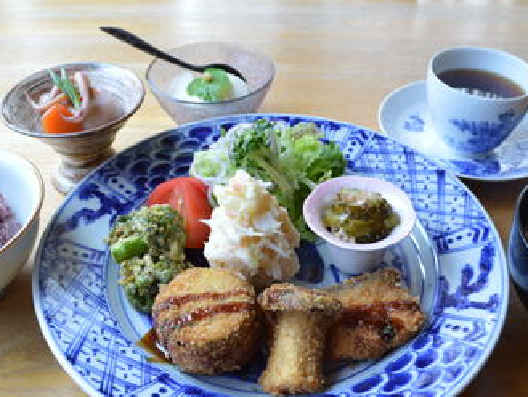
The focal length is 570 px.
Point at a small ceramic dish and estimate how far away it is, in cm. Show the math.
Pixel: (79, 142)
Opposite edges: (18, 132), (145, 89)
Span in the image = √((145 − 18)² + (132 − 89)²) = 134 px
Actual span ≈ 9.7 cm
Distance from the camera = focal length × actual span ÷ span in the image = 570 × 9.7 ÷ 134 = 41.3 cm
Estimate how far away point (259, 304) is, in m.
0.32
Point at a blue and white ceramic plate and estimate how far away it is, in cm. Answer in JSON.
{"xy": [485, 167], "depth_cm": 42.0}
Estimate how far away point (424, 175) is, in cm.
40.6
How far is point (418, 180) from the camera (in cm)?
40.6
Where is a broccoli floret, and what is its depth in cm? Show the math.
Pixel: (148, 251)
Opposite edges: (138, 311), (156, 204)
Span in the image = √((156 − 138)² + (311 − 204)²) = 109 px
Actual span ≈ 6.6 cm
Distance from the camera = focal length × actual span ÷ span in the image = 570 × 6.6 ÷ 109 = 34.5 cm
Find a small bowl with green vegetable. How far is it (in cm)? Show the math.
Pixel: (211, 82)
Opposite edges: (150, 87), (273, 74)
Span in the image = √((273 − 150)² + (87 − 74)²) = 124 px
Actual span ≈ 10.3 cm
Distance from the camera = focal length × actual span ÷ span in the image = 570 × 10.3 ÷ 124 = 47.3 cm
